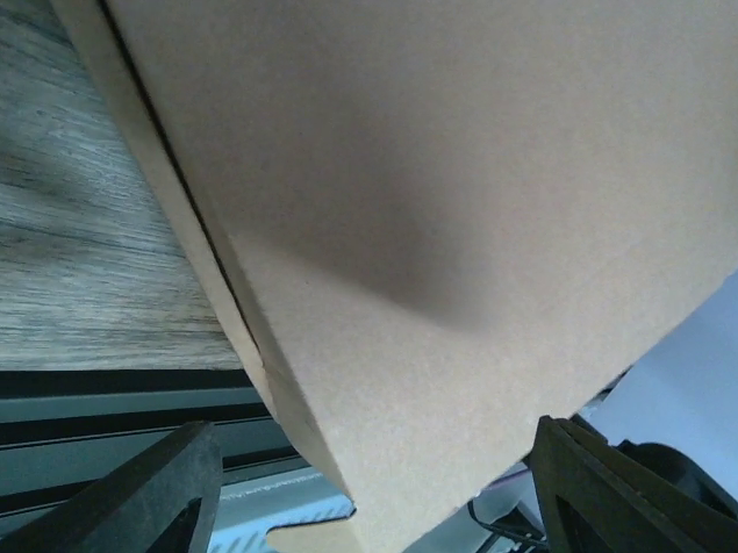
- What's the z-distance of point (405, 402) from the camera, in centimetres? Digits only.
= 11.5
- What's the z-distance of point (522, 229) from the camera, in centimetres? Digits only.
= 11.6
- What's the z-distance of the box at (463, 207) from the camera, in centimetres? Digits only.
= 10.5
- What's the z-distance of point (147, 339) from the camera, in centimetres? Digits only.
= 13.4
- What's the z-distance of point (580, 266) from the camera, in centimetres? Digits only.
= 13.2
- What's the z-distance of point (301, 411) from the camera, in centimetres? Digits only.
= 10.8
